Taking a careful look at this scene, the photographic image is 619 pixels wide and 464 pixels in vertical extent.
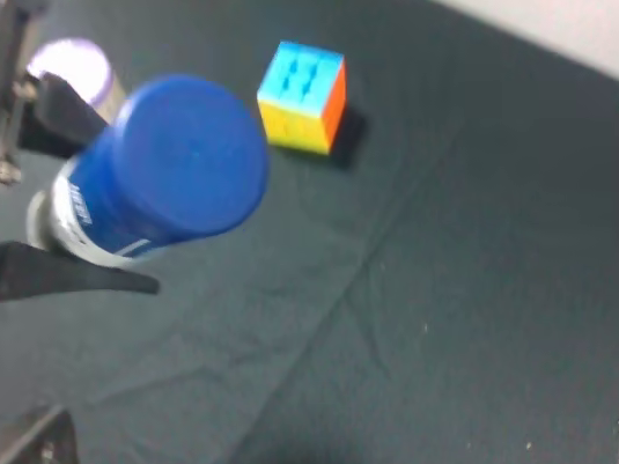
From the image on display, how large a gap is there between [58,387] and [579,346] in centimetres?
38.4

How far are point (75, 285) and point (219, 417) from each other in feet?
0.78

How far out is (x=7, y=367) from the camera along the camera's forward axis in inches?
20.92

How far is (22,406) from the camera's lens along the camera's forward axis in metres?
0.52

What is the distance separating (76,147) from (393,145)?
1.098 ft

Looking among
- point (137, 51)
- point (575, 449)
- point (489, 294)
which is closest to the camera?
point (575, 449)

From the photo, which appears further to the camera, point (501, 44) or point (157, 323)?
point (501, 44)

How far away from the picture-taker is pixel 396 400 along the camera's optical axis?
505 mm

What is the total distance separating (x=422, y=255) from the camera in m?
0.55

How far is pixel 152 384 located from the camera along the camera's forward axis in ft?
1.72

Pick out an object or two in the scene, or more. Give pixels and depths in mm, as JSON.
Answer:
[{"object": "puzzle cube", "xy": [303, 98], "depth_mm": 558}, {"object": "blue cap", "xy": [184, 156], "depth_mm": 214}]

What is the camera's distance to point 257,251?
22.26 inches

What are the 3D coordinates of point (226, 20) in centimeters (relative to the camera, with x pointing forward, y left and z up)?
(67.6, 7.9, 20.0)

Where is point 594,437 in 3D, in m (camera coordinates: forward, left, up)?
(0.483, -0.196, -0.142)

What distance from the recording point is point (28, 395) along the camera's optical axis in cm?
52.3

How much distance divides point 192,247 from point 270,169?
3.68 inches

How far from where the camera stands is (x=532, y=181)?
0.57 m

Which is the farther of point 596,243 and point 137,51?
point 137,51
